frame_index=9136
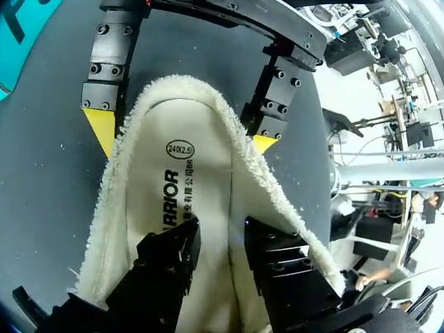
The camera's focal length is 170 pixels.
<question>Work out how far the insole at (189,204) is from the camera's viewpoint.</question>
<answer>around 4.3 inches</answer>
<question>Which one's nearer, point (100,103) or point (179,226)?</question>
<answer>point (100,103)</answer>
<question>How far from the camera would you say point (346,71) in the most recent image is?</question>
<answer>around 56.8 inches</answer>
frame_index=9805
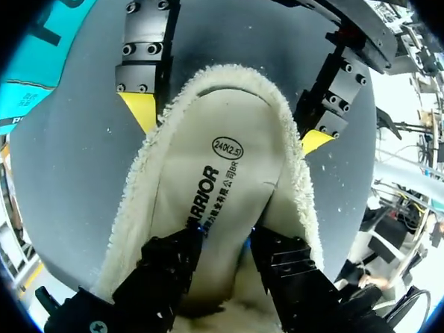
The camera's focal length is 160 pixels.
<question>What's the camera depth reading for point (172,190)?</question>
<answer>around 3.7 inches</answer>
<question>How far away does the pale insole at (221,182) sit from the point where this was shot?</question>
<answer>around 3.7 inches</answer>
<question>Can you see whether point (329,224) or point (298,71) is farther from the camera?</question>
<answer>point (329,224)</answer>
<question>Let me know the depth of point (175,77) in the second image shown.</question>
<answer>around 3.9 inches</answer>
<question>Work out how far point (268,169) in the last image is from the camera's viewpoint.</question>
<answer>around 3.6 inches</answer>
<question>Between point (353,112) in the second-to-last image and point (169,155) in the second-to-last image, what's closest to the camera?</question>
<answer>point (169,155) in the second-to-last image</answer>
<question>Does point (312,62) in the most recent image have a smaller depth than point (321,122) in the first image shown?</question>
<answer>yep</answer>
